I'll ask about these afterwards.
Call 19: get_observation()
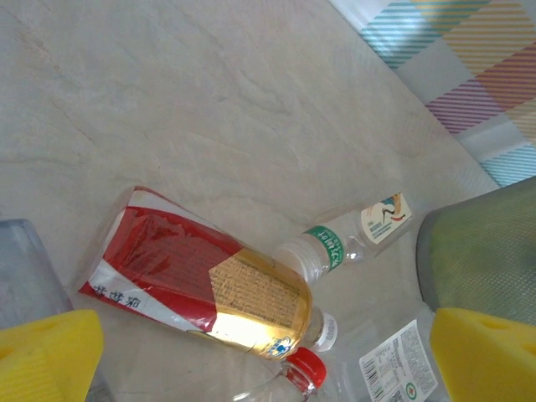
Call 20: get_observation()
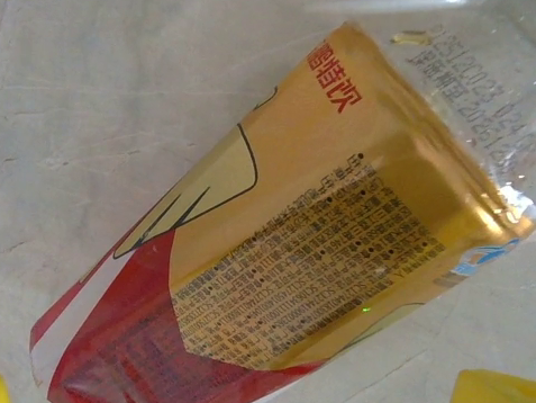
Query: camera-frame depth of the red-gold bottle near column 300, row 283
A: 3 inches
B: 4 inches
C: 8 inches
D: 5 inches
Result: B
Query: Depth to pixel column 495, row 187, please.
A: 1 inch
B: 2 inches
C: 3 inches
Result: C
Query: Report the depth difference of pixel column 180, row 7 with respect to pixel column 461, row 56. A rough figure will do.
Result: 2 inches
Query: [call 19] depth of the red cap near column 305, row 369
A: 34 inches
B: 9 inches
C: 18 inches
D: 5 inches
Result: B
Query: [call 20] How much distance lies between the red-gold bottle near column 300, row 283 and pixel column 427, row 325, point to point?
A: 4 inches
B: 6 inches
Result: A
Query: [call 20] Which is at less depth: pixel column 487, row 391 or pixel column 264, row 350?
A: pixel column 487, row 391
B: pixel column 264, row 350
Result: A
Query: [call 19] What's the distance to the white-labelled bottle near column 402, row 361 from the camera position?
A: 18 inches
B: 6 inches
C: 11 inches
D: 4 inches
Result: C
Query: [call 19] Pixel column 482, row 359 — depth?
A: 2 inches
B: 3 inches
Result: B
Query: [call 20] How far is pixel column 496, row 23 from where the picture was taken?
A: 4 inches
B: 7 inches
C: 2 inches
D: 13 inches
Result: A
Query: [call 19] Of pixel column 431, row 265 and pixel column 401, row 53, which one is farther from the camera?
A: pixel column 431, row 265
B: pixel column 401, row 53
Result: B
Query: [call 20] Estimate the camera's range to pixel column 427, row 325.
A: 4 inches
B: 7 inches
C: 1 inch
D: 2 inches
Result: B
